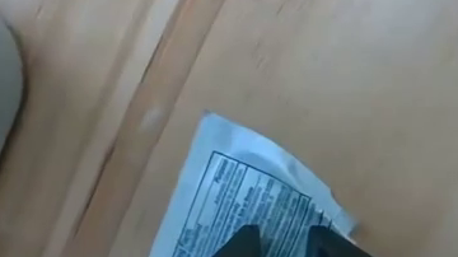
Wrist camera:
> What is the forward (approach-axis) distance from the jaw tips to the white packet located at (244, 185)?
0.9 cm
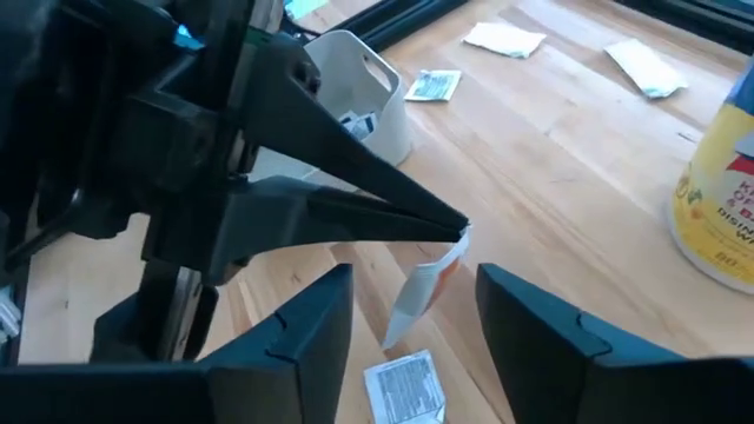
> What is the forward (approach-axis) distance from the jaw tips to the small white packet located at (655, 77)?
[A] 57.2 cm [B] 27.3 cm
[B]
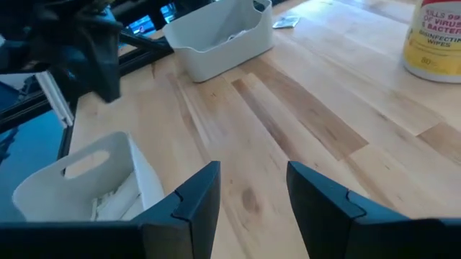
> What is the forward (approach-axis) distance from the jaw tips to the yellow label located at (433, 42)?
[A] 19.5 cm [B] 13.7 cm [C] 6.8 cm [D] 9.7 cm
[A]
